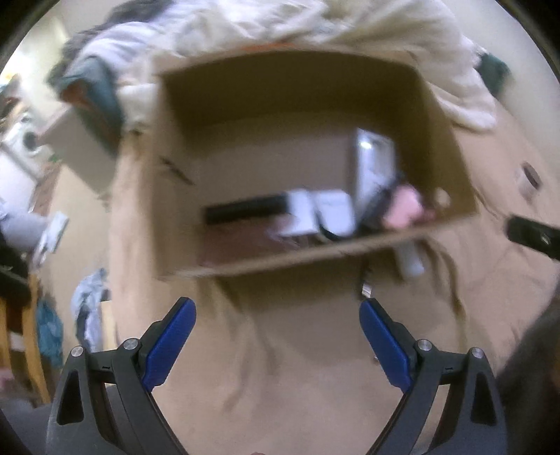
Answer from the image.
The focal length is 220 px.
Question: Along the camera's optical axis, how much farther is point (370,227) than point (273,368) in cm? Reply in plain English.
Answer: Relative to the camera, point (370,227) is deeper than point (273,368) by 3.0 cm.

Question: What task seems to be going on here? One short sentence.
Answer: A gripper seems to be collecting small items into an open box.

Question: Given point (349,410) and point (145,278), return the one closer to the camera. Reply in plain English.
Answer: Of point (349,410) and point (145,278), the lower depth value goes to point (349,410).

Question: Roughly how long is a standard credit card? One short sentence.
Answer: A standard credit card is about 8.6 cm long.

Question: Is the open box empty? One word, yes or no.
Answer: No

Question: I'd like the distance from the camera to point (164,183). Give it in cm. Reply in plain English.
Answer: Seen from the camera, point (164,183) lies at a depth of 15.2 cm.

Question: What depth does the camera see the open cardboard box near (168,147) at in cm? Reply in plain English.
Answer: The open cardboard box near (168,147) sits 16.2 cm from the camera.

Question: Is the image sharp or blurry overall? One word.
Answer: Blurry

